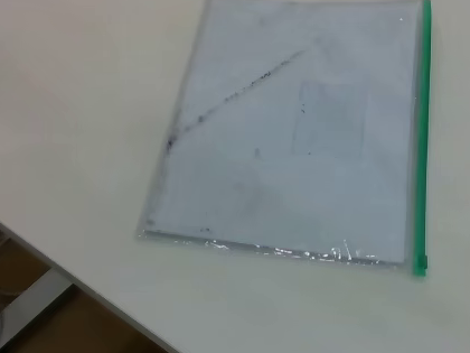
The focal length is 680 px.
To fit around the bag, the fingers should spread 23.4 centimeters.
